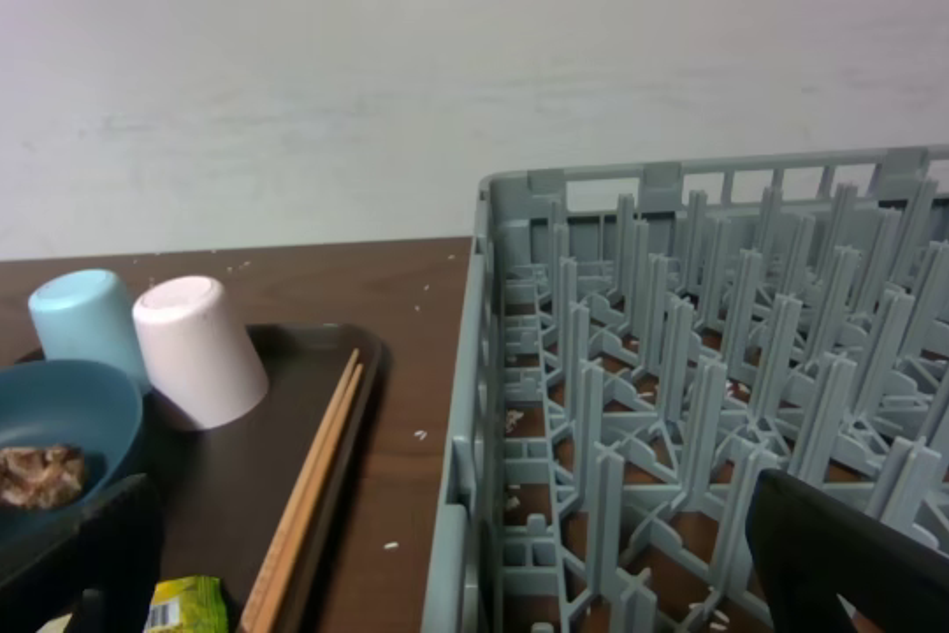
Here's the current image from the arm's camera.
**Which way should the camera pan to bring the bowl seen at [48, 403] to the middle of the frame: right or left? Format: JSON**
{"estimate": "left"}

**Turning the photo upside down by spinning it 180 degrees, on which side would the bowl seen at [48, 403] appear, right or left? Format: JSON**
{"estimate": "right"}

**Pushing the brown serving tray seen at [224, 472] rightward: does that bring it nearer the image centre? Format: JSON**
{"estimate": "yes"}

